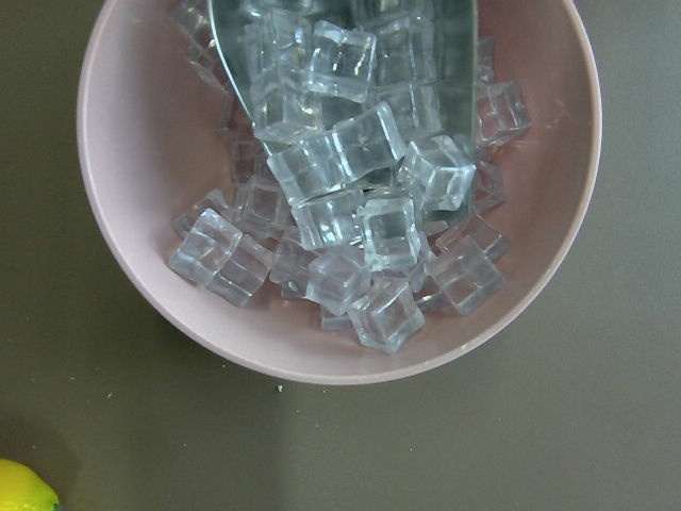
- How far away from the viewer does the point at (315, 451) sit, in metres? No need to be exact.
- It's about 0.29m away.
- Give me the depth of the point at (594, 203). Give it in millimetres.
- Roughly 289mm.
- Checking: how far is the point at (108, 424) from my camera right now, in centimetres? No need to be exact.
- The depth is 29cm.
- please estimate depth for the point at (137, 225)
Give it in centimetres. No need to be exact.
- Estimated at 21cm.
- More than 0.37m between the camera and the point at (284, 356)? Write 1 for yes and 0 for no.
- 0
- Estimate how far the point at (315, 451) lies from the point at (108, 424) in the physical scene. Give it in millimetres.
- Estimated: 123mm.
